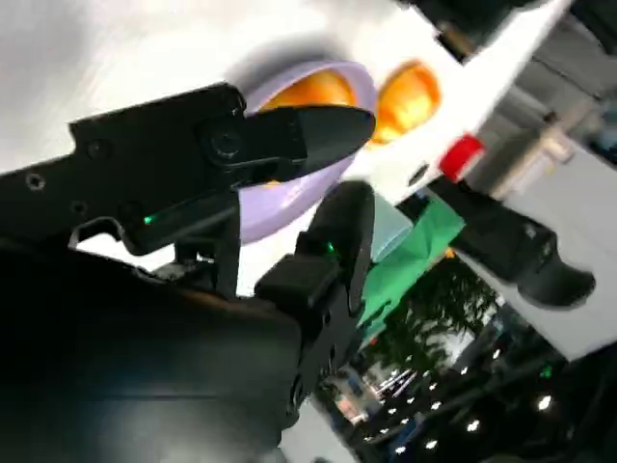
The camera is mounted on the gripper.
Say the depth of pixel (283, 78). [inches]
9.6 in
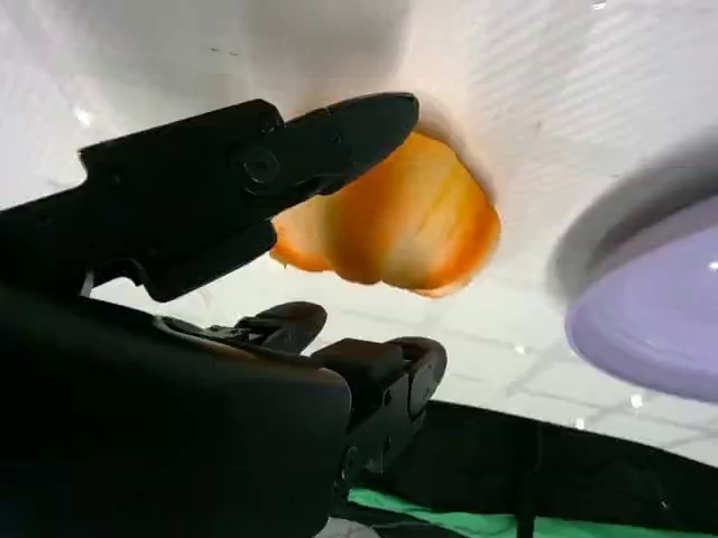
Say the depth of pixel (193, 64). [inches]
6.1 in
